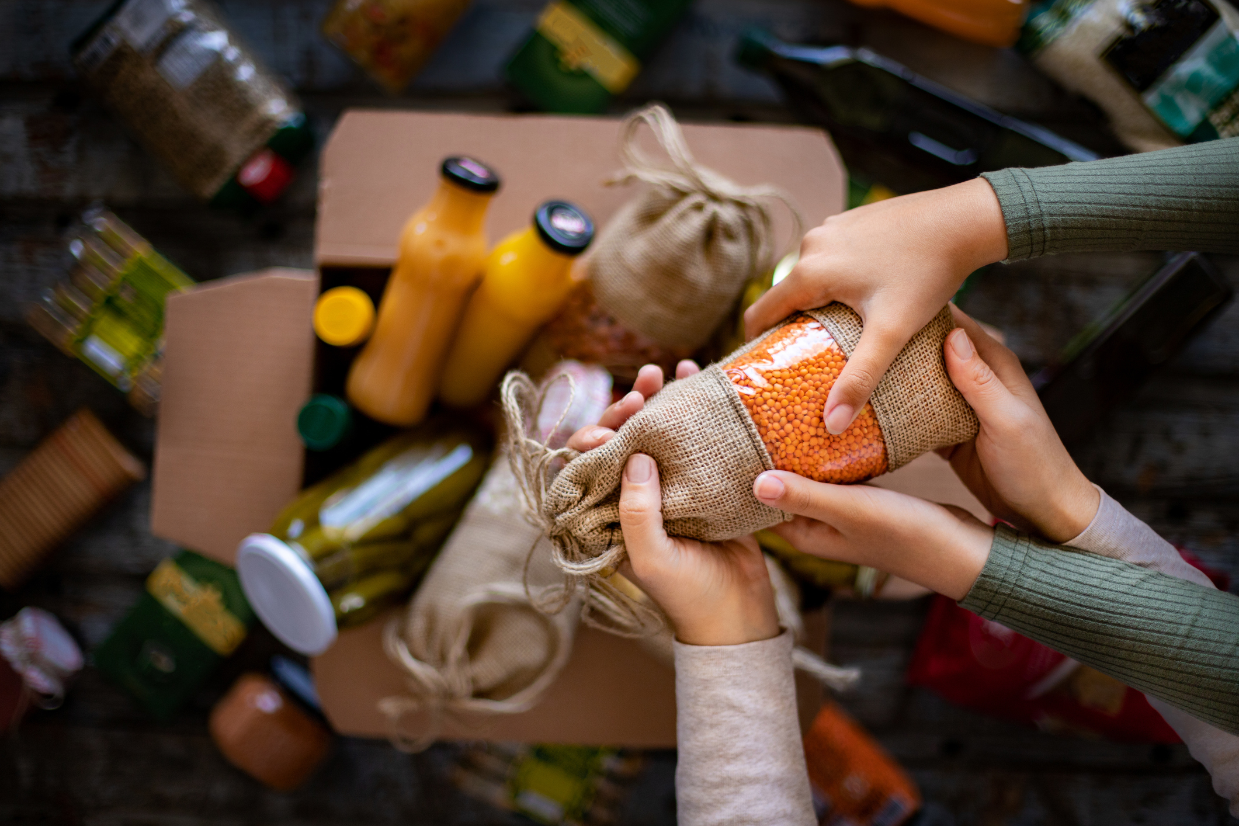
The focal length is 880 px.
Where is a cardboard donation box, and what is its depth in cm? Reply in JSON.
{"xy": [275, 378], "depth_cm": 61.1}
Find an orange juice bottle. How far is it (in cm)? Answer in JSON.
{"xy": [425, 296], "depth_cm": 54.8}
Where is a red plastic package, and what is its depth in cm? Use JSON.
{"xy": [1031, 677], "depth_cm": 67.4}
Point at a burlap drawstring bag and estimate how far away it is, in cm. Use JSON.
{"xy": [710, 456], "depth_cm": 40.5}
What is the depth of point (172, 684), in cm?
72.1
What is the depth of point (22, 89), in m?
0.76
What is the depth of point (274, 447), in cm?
61.3
